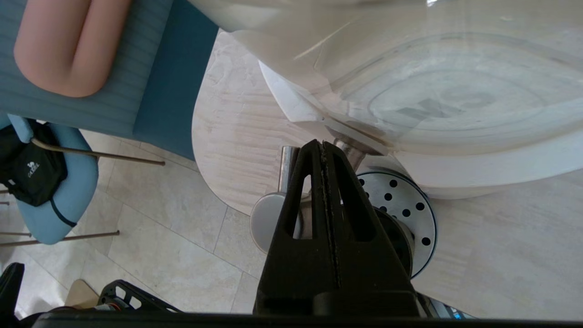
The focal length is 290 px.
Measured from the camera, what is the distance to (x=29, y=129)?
115.6 cm

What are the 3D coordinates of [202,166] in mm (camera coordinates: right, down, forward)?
(-149, 3, 487)

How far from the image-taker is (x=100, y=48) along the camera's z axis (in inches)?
34.62

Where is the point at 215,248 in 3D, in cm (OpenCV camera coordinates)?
(-36.4, 39.2, 138.8)

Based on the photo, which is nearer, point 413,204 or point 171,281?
point 413,204

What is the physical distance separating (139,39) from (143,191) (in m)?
0.967

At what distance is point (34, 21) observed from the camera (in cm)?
76.2

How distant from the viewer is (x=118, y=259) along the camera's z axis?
5.618 feet

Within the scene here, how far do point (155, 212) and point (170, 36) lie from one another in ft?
3.227

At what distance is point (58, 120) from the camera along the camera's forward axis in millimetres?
919

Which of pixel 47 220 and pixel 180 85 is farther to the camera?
pixel 47 220

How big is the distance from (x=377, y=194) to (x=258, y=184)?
18.7 cm

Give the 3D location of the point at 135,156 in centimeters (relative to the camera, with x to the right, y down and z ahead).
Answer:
(-94.6, -5.5, 176.0)

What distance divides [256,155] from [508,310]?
1.146 feet

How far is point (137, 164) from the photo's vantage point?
1.738 m

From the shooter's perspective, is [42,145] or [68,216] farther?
[68,216]

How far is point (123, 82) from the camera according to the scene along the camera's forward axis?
100.8cm

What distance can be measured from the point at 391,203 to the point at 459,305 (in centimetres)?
13.2

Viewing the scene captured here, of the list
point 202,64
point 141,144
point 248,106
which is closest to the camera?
point 248,106

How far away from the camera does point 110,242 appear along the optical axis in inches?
69.47

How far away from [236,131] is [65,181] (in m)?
1.247

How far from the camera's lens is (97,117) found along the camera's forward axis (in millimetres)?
1008

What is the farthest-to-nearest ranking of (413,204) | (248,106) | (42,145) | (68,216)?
(68,216)
(42,145)
(248,106)
(413,204)
